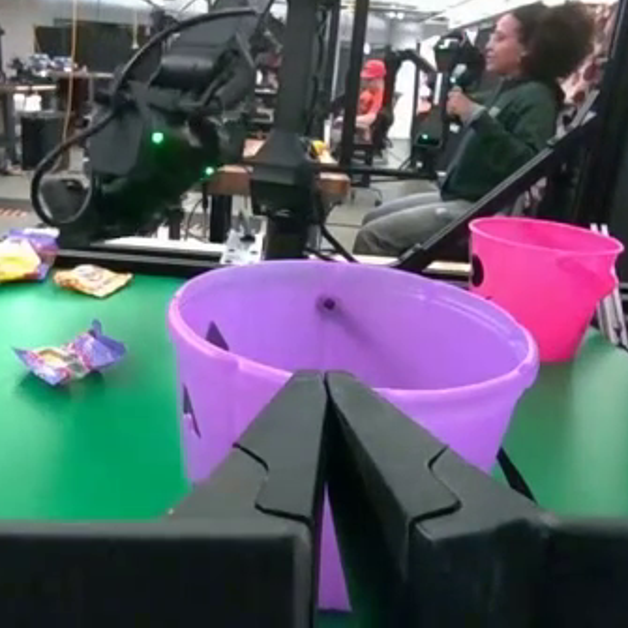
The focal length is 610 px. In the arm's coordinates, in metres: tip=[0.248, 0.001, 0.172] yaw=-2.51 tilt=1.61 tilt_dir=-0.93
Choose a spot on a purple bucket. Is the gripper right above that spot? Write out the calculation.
Purple bucket: at (272, 319)
Going straight down, the gripper lands: below the picture
Offset right in the picture ≈ -0.010 m
Offset up in the picture ≈ 0.256 m
Picture right, in the arm's axes = (cos(yaw), sin(yaw)) = (cos(-2.51), sin(-2.51)) = (-0.807, -0.590)
Picture up, in the arm's axes = (-sin(yaw), cos(yaw)) = (0.590, -0.807)
Move = offset right × picture right + offset up × picture up = -0.010 × (-0.807, -0.590) + 0.256 × (0.590, -0.807) = (0.159, -0.201) m
Goal = tip + move = (0.248, 0.001) + (0.159, -0.201) = (0.407, -0.200) m
Length of the move = √(0.159² + (-0.201)²) = 0.256 m
Lined up (within 0.02 m)? 0.256 ≥ 0.02, so no
